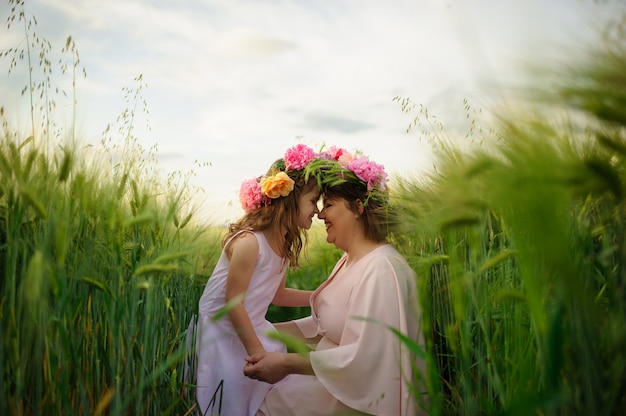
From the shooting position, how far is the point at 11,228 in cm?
150

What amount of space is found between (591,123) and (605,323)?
1.39ft

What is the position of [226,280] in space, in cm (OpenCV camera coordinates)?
(-42, 35, 275)

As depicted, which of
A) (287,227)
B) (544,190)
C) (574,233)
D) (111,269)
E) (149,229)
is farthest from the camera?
(287,227)

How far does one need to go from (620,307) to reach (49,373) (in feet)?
4.39

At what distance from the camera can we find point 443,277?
8.31 ft

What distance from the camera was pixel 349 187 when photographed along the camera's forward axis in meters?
2.68

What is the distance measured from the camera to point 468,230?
1354mm

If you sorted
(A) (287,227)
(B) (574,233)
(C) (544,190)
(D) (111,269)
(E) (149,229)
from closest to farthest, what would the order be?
(C) (544,190) < (B) (574,233) < (D) (111,269) < (E) (149,229) < (A) (287,227)

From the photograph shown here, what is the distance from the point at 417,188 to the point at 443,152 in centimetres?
58

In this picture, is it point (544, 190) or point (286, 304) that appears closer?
point (544, 190)

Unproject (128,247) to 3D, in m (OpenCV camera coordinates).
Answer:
(-0.68, 0.15, 2.11)

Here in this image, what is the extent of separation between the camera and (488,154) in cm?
130

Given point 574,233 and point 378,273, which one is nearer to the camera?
point 574,233

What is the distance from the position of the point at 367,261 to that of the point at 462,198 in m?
1.18

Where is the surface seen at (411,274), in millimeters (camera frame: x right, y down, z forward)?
(418, 282, 2422)

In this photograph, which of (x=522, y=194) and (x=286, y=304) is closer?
(x=522, y=194)

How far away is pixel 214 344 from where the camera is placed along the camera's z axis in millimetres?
2635

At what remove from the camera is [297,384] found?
96.9 inches

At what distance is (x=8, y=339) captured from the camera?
135 cm

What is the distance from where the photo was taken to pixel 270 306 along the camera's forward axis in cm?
559

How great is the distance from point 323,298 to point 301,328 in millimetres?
388

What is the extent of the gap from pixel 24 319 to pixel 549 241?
47.8 inches
